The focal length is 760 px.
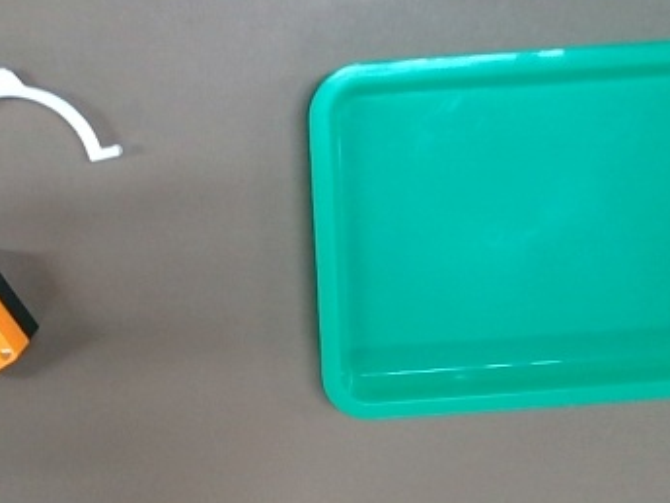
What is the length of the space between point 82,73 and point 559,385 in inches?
16.90

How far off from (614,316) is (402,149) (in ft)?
0.710

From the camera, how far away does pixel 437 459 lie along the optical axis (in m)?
0.629

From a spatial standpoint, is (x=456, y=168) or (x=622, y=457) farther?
(x=622, y=457)

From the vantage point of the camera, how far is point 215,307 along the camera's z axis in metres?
0.578

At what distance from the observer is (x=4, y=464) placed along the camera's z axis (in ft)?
1.940

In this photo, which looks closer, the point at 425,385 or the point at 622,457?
the point at 425,385

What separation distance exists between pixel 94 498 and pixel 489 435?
33.3cm

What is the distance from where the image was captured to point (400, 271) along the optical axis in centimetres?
58.6

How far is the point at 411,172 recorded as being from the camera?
1.864 ft

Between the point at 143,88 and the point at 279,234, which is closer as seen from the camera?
the point at 143,88

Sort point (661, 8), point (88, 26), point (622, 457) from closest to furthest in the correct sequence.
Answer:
point (88, 26) < point (661, 8) < point (622, 457)

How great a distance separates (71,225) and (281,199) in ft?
0.523

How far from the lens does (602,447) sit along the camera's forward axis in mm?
641

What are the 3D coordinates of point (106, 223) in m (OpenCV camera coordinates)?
(-0.172, -0.021, 0.554)

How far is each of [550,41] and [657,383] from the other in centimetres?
27.3

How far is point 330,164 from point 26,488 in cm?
36.8

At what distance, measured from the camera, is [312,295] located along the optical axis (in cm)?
58.4

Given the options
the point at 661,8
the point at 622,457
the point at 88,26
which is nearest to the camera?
the point at 88,26

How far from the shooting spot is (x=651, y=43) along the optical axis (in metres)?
0.547

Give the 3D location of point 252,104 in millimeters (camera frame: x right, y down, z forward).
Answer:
(-61, -105, 545)

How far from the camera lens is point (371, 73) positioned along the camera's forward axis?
0.527 meters

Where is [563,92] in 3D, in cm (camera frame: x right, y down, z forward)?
(16.2, -11.3, 56.6)
